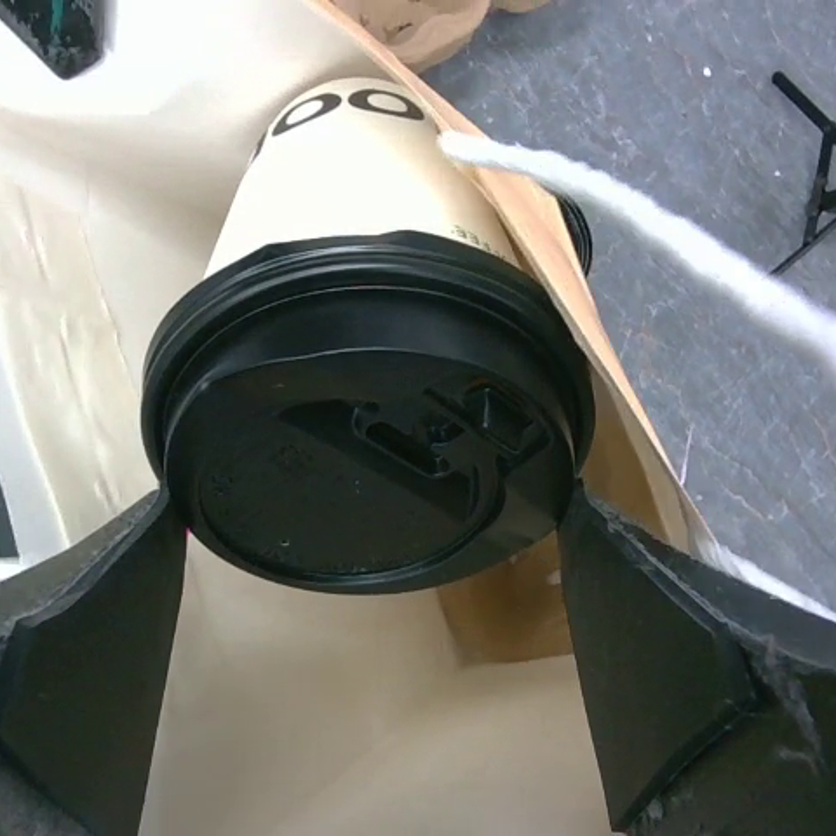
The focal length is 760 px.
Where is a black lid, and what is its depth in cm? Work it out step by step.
Pixel: (368, 417)
Opposite edges: (145, 434), (591, 395)
Size in the image = sqrt((591 - 145)^2 + (434 - 395)^2) = 448 px
Real size: about 8.2 cm
Distance from the camera = focal length * real size / size in the image = 760 * 8.2 / 448 = 13.9 cm
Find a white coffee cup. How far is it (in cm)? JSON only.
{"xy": [352, 175], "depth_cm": 14.9}
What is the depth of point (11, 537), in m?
0.439
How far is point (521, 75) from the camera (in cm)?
53.7
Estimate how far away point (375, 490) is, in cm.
14.2
